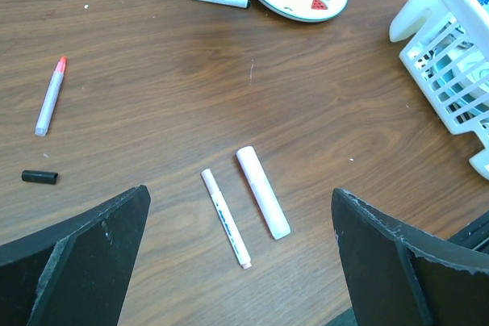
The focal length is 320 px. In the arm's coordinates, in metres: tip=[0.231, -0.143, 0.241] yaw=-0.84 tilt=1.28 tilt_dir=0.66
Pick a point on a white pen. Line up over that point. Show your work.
White pen: at (240, 252)
Going straight down, the gripper lands at: (192, 247)
Error right in the picture ≈ 0.054 m
Error up in the picture ≈ -0.004 m
Picture right, in the arm's axes = (cos(yaw), sin(yaw)) = (cos(-0.84), sin(-0.84)) = (0.667, -0.745)
Picture up, in the arm's axes = (-sin(yaw), cos(yaw)) = (0.745, 0.667)
Move = error right · picture right + error up · picture up = 0.054 · (0.667, -0.745) + (-0.004) · (0.745, 0.667) = (0.033, -0.043) m
Goal = tip + move = (0.231, -0.143) + (0.033, -0.043) = (0.264, -0.186) m
Length of the move = √(0.033² + (-0.043)²) = 0.054 m
Lined up already (within 0.02 m)? 0.054 ≥ 0.02, so no
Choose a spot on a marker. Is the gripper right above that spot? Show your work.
Marker: at (45, 115)
Going straight down, the gripper lands at: (192, 247)
Error right in the picture ≈ -0.175 m
Error up in the picture ≈ 0.133 m
Picture right, in the arm's axes = (cos(yaw), sin(yaw)) = (cos(-0.84), sin(-0.84)) = (0.667, -0.745)
Picture up, in the arm's axes = (-sin(yaw), cos(yaw)) = (0.745, 0.667)
Move = error right · picture right + error up · picture up = -0.175 · (0.667, -0.745) + 0.133 · (0.745, 0.667) = (-0.018, 0.219) m
Goal = tip + move = (0.231, -0.143) + (-0.018, 0.219) = (0.213, 0.076) m
Length of the move = √((-0.018)² + 0.219²) = 0.220 m
Lined up (within 0.02 m)? 0.220 ≥ 0.02, so no
